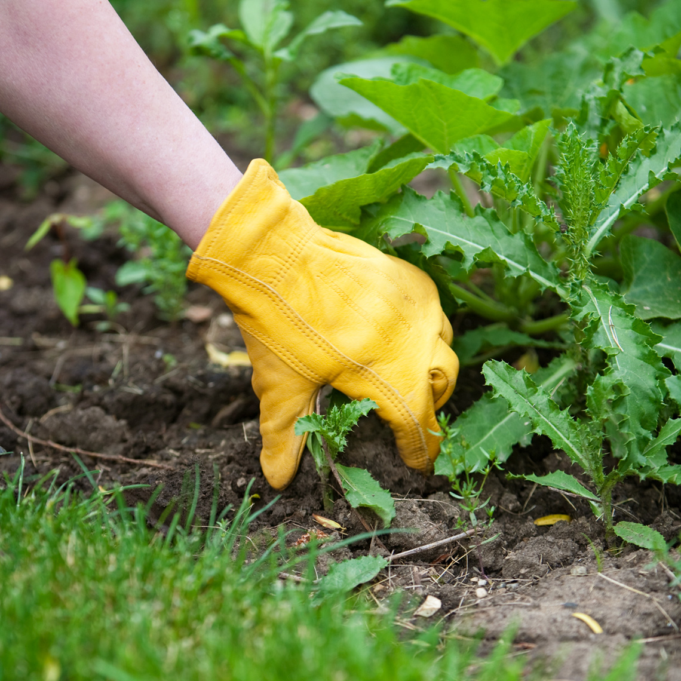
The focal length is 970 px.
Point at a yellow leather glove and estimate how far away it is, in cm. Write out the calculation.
Pixel: (325, 322)
Edges: (224, 202), (437, 453)
Size in the image = sqrt((437 - 224)^2 + (453 - 202)^2) = 329 px
Physical size ≈ 19.5 cm
Depth = focal length * physical size / size in the image = 970 * 19.5 / 329 = 57.5 cm
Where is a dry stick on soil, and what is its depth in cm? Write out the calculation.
Pixel: (435, 543)
Edges: (387, 559), (479, 530)
Size in the image = sqrt((479 - 387)^2 + (559 - 530)^2) = 96 px
Physical size ≈ 5.4 cm
Depth = focal length * physical size / size in the image = 970 * 5.4 / 96 = 54.6 cm
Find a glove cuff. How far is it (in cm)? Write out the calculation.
Pixel: (252, 229)
Edges: (205, 284), (287, 191)
Size in the image = sqrt((287 - 205)^2 + (284 - 191)^2) = 124 px
Physical size ≈ 7.1 cm
Depth = focal length * physical size / size in the image = 970 * 7.1 / 124 = 55.5 cm
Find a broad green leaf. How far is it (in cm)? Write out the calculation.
Pixel: (463, 235)
Edges: (385, 205), (558, 272)
Size in the image = sqrt((558 - 385)^2 + (272 - 205)^2) = 186 px
Physical size ≈ 11.4 cm
Depth = focal length * physical size / size in the image = 970 * 11.4 / 186 = 59.5 cm
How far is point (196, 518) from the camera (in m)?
0.570
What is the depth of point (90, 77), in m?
0.530
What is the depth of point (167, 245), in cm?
76.8
